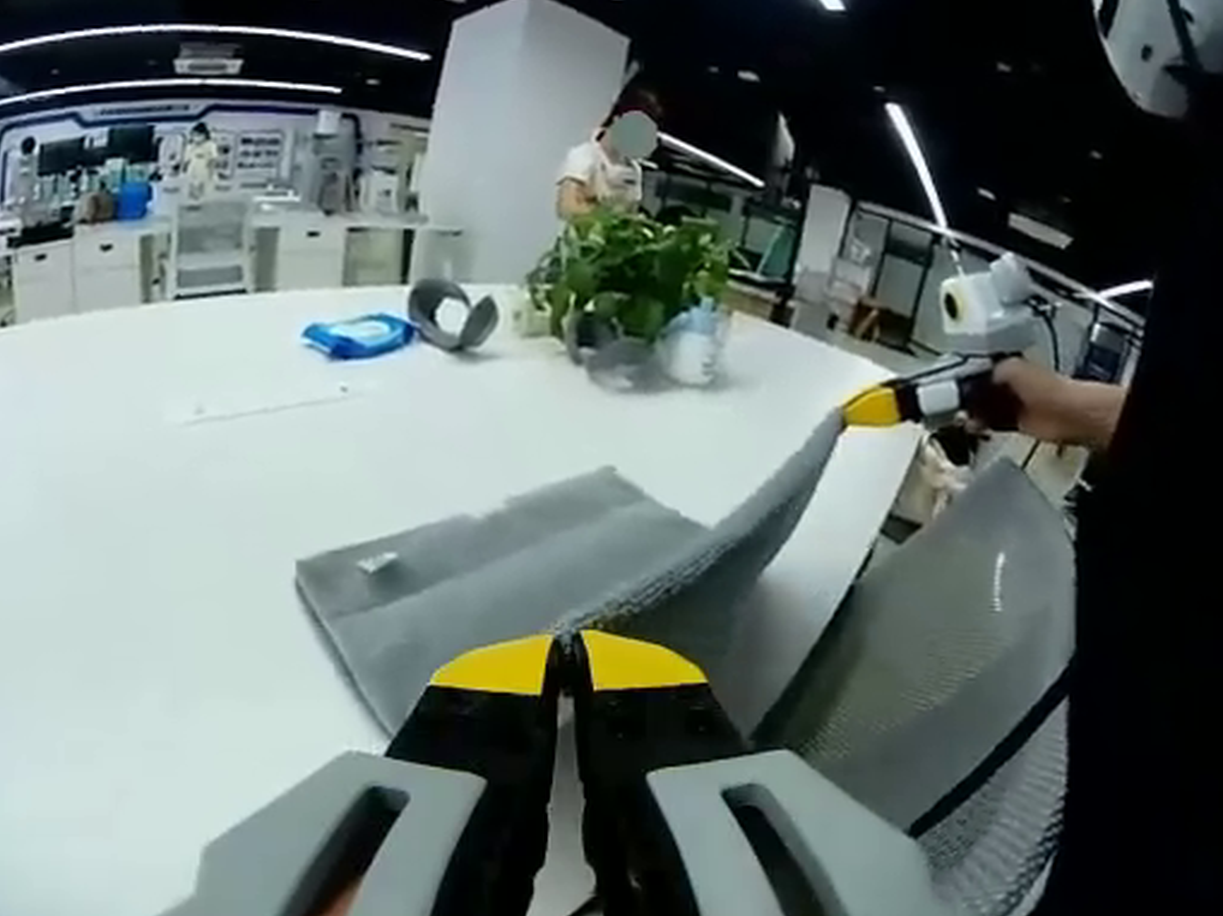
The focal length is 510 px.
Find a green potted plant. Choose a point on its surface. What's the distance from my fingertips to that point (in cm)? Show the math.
Where the fingertips would meet: pixel (574, 597), depth ≈ 12.4 cm
Green potted plant: pixel (616, 275), depth ≈ 86.2 cm
Ahead = object depth - fingertip depth = 86.2 - 12.4 = 73.8 cm
Right of the fingertips ≈ 5.8 cm
Down from the fingertips ≈ -26.8 cm
Straight-line distance = √(ahead² + right² + down²) = √(73.8² + 5.8² + (-26.8)²) = 78.7 cm
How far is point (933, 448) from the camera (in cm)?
96.1
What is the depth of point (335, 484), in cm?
42.5
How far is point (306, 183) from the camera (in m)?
3.086
